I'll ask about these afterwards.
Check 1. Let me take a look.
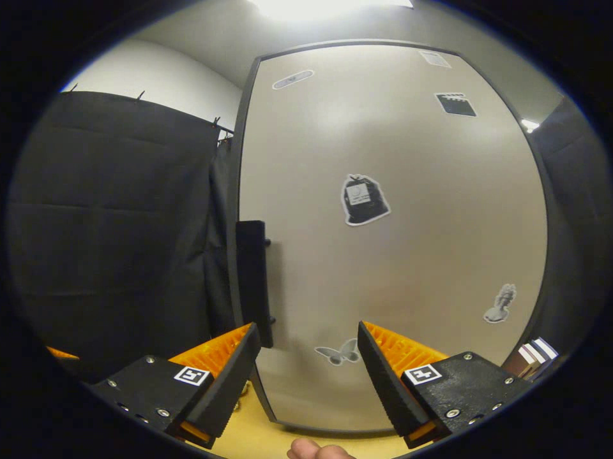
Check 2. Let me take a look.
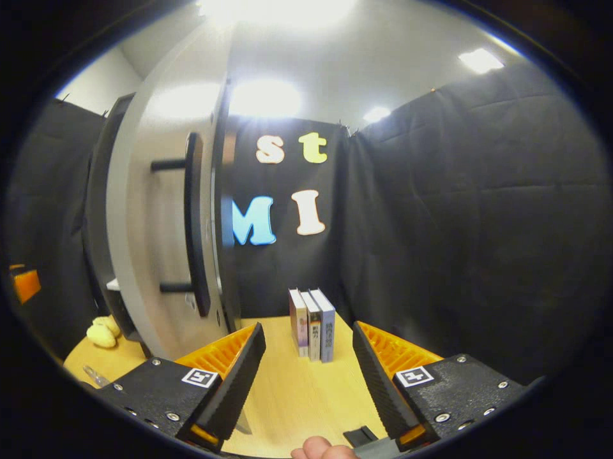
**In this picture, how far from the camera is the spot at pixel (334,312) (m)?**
0.488 m

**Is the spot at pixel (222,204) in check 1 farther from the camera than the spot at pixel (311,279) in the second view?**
no

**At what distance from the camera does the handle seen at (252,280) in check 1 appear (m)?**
0.184 m

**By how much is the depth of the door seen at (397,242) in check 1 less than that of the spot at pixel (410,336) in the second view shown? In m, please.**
0.574 m

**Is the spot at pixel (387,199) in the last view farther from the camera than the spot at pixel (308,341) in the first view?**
yes

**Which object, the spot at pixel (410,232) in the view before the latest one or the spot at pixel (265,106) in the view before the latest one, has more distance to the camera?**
the spot at pixel (265,106) in the view before the latest one

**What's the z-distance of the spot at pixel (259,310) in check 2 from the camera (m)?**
1.023 m

